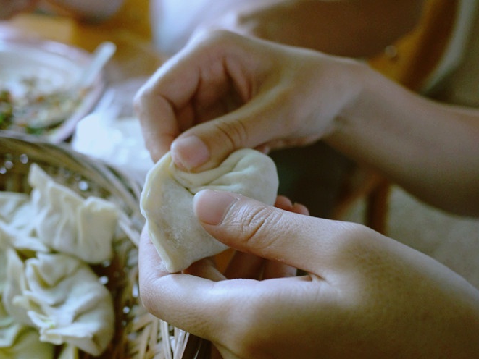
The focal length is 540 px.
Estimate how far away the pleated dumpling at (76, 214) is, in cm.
30.5
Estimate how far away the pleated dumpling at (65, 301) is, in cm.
28.2
